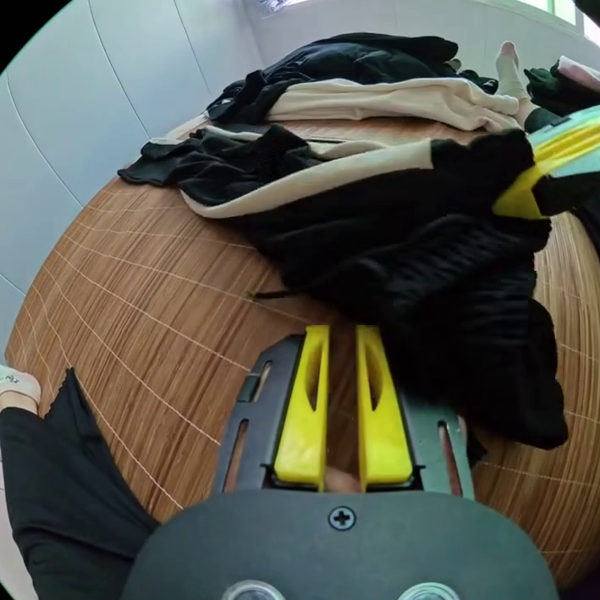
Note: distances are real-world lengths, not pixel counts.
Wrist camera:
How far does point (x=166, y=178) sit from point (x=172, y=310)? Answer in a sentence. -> I get 351 mm.
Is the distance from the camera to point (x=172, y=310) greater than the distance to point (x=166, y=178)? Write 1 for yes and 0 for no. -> 0
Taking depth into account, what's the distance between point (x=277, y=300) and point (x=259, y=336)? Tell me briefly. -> Somewhere around 35 mm.
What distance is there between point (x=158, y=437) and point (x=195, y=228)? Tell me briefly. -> About 253 mm.
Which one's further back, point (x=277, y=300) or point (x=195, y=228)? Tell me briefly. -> Point (x=195, y=228), by depth.
